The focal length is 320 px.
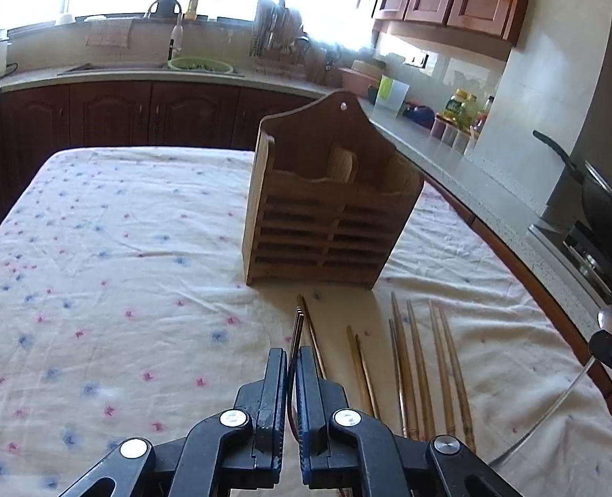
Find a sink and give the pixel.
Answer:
(163, 65)

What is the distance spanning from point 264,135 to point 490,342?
1.095ft

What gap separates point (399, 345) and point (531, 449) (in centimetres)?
18.6

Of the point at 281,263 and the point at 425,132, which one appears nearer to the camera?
the point at 281,263

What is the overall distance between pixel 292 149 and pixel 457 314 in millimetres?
266

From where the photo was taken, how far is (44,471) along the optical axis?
11.0cm

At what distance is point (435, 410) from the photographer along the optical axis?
238 millimetres

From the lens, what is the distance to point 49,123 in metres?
0.933

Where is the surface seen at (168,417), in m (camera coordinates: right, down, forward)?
(-0.089, 0.110, 0.177)

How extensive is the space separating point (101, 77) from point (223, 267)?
3.786ft

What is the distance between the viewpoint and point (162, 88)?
3.465ft

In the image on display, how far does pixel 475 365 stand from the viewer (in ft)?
0.963

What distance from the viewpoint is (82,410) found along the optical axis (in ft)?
0.512

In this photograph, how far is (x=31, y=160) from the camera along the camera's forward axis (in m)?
0.977

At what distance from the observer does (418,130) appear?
115.4 centimetres

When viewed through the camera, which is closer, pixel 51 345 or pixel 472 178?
pixel 51 345

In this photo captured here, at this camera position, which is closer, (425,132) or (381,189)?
(381,189)

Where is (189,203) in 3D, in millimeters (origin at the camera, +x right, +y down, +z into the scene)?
(-148, -60, 393)
